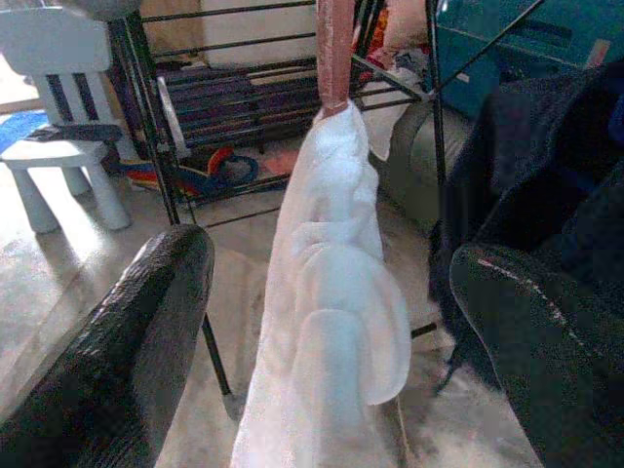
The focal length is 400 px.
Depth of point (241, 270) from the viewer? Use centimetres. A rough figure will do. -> approximately 106 cm
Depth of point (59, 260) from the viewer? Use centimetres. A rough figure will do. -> approximately 112 cm
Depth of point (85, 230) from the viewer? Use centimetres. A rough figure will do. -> approximately 122 cm
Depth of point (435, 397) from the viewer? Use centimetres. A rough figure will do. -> approximately 80 cm
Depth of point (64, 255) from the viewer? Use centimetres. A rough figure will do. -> approximately 114 cm
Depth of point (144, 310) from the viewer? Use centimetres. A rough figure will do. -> approximately 7 cm
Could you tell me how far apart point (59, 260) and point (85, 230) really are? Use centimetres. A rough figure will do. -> approximately 13 cm
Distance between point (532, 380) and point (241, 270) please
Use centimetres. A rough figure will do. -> approximately 102 cm
